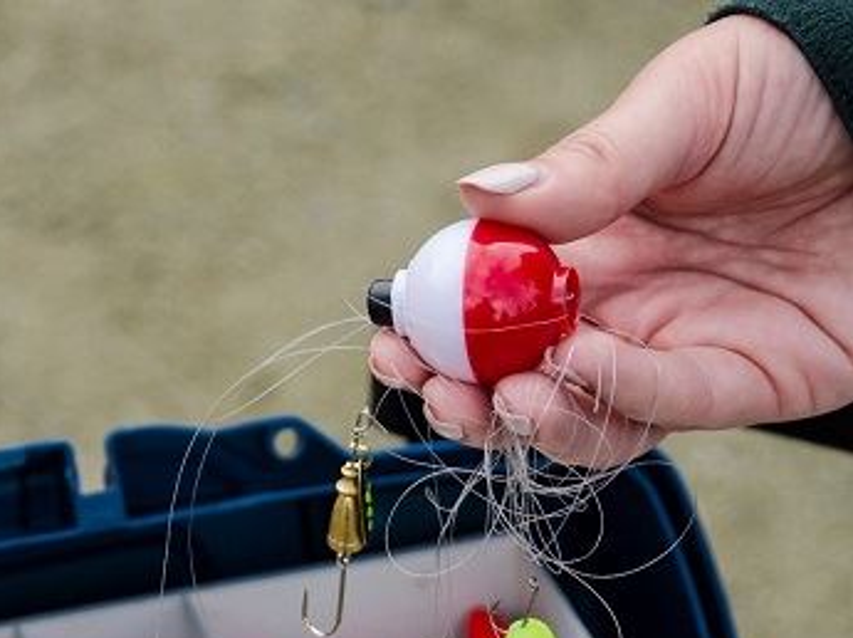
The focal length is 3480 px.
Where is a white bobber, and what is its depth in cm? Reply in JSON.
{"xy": [480, 300], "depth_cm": 75.7}
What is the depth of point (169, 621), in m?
0.941
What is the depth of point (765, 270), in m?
0.869
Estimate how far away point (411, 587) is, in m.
0.950
